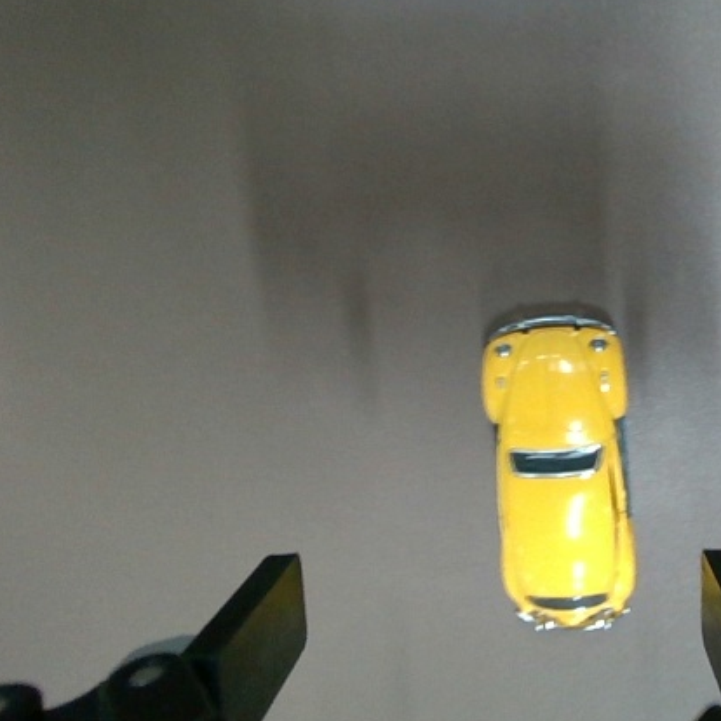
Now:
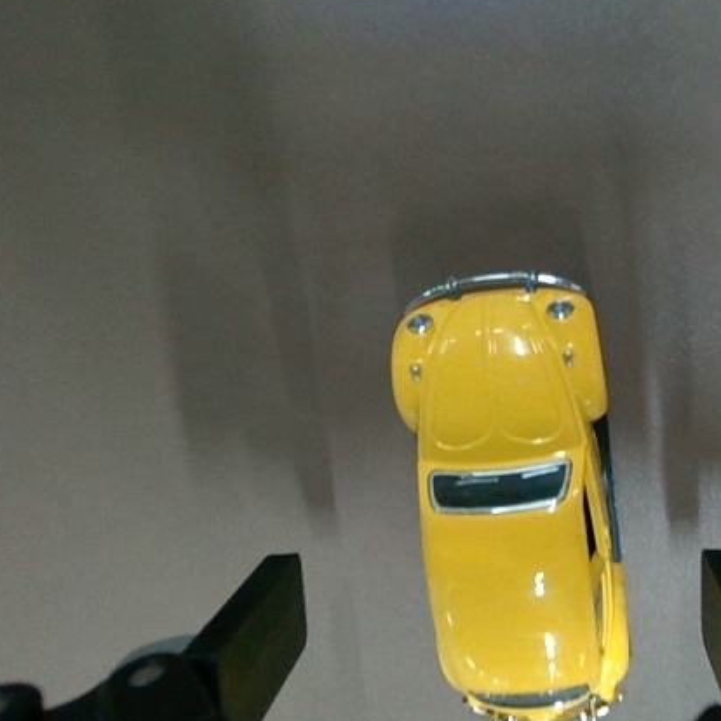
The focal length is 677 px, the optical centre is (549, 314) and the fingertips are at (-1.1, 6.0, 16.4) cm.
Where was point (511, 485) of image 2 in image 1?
[562, 460]
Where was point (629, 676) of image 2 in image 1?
[634, 596]
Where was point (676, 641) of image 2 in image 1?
[669, 576]
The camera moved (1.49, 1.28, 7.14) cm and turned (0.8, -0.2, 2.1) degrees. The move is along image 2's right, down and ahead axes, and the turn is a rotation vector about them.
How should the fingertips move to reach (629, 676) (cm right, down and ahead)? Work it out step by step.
Match in image 1: (634, 596)
Lens distortion: small
With the camera's turn undone = (634, 596) rotated by (-0.8, 0.2, -2.1) degrees = (647, 604)
Disparity in y = 604 − 676 = -72 px
Pixels from centre = 604 − 314 = 290 px
Depth = (focal length × move down − pixels from centre × move ahead) / disparity = (677 × 1.28 − 290 × 7.14) / (-72) = (866.56 − 2070.6) / (-72) = -1204.04 / (-72) = 16.7 cm
Right of the camera = (x − centre x) × depth / focal length = (629 − 549) × 16.7 / 677 = 2.0 cm
Down from the camera = (y − centre y) × depth / focal length = (676 − 314) × 16.7 / 677 = 8.9 cm
From the fingertips = (right, down, depth) − fingertips = (2.0, 8.9, 16.7) − (-1.1, 6.0, 16.4) = (3.1, 2.9, 0.3) cm
Between the fingers? no
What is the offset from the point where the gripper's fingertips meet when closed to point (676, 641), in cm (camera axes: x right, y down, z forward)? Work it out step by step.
Match in image 1: (669, 576)
Lens distortion: small
With the camera's turn undone = (669, 576) rotated by (-0.8, 0.2, -2.1) degrees = (682, 582)
Disparity in y = 582 − 641 = -59 px
Pixels from centre = 582 − 314 = 268 px
Depth = (focal length × move down − pixels from centre × move ahead) / disparity = (677 × 1.28 − 268 × 7.14) / (-59) = (866.56 − 1913.52) / (-59) = -1046.96 / (-59) = 17.7 cm
Right of the camera = (x − centre x) × depth / focal length = (676 − 549) × 17.7 / 677 = 3.3 cm
Down from the camera = (y − centre y) × depth / focal length = (641 − 314) × 17.7 / 677 = 8.5 cm
From the fingertips = (right, down, depth) − fingertips = (3.3, 8.5, 17.7) − (-1.1, 6.0, 16.4) = (4.4, 2.5, 1.3) cm
Between the fingers? no
